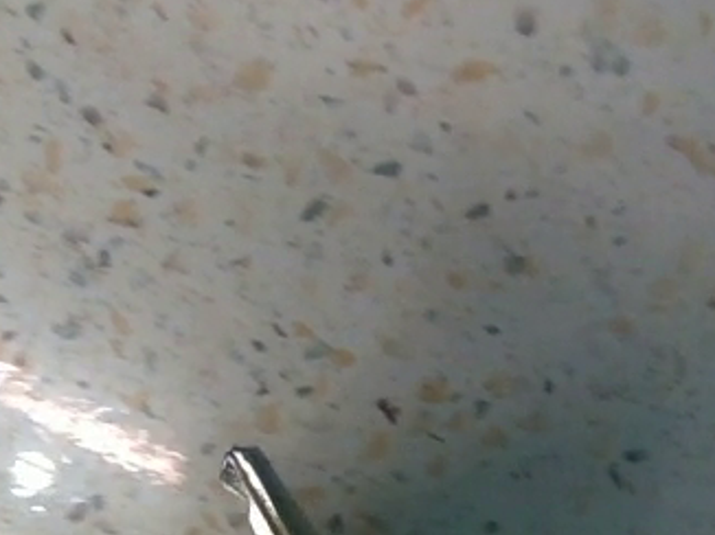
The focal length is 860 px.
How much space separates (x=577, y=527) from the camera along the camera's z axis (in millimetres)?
90

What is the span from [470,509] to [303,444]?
1.9 centimetres

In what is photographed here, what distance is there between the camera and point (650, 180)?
85mm

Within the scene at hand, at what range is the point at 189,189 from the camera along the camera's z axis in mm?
88

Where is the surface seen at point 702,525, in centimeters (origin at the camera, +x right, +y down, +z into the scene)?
(3.7, 2.7, 8.9)

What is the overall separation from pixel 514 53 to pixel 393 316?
2.8 cm

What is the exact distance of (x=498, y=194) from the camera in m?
0.09

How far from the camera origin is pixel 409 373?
8.9 cm

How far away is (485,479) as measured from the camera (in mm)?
90

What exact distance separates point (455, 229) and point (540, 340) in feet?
0.05

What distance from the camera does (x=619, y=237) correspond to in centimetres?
8.6

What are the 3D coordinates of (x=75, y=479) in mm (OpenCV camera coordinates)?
(-31, 24, 93)

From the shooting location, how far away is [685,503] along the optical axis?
8.9 cm

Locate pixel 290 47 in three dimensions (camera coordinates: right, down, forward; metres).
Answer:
(-0.007, -0.021, 0.086)

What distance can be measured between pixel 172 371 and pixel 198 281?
1.0 cm

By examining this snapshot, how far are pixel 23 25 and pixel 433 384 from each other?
0.06 metres

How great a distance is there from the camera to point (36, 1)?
3.42 inches
